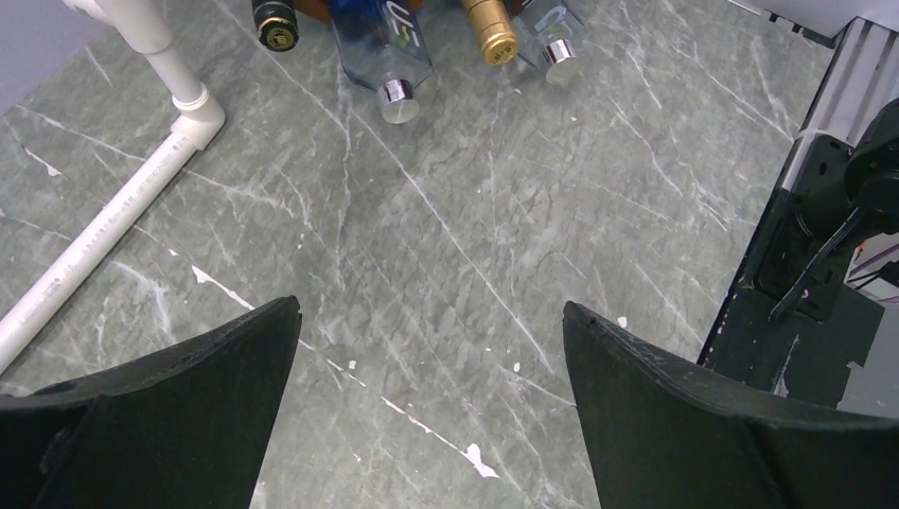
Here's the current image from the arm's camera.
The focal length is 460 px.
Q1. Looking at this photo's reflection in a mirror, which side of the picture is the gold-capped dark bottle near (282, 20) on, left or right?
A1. right

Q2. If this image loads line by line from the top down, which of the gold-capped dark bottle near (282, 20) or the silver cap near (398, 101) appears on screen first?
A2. the gold-capped dark bottle

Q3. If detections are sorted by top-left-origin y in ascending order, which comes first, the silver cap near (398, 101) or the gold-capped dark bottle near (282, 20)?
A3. the gold-capped dark bottle

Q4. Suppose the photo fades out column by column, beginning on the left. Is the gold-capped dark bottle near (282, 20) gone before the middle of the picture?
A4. yes

